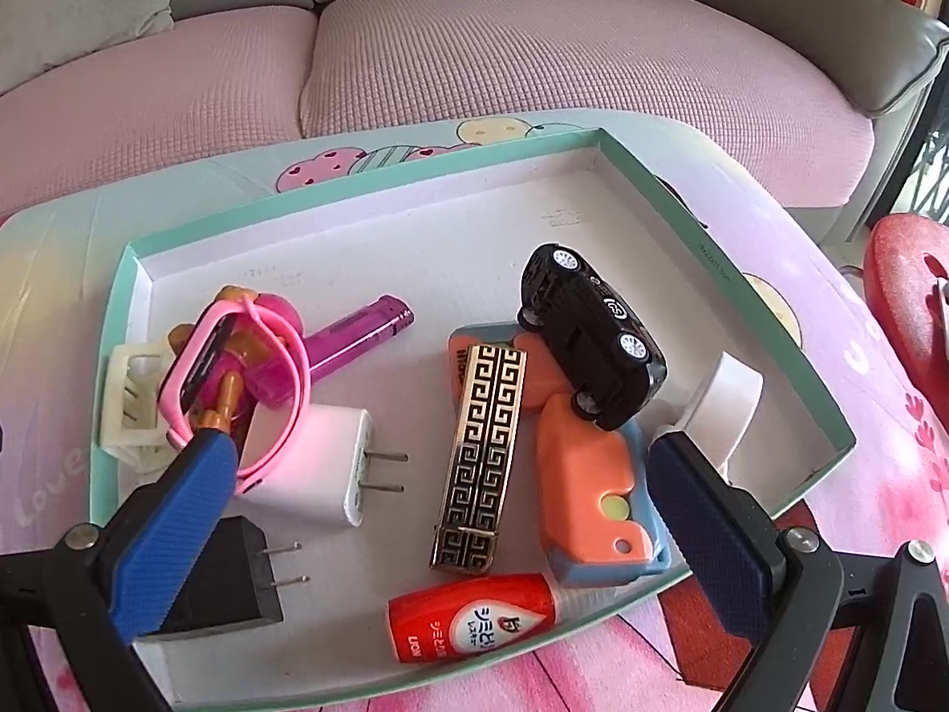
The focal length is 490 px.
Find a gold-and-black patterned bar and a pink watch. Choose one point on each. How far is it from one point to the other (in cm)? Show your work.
Gold-and-black patterned bar: pixel (480, 453), depth ≈ 15.7 cm
Pink watch: pixel (237, 364), depth ≈ 17.5 cm
Gap across the image ≈ 9.4 cm
Depth gap = 17.5 - 15.7 = 1.8 cm
Distance = √(gap across the image² + depth gap²) = √(9.4² + 1.8²) = 9.6 cm
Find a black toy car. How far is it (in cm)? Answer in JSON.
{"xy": [593, 335], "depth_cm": 16.3}
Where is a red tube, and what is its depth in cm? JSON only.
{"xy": [469, 616], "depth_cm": 12.7}
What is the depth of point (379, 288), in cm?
24.3
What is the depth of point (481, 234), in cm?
26.5
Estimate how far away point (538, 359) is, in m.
0.188
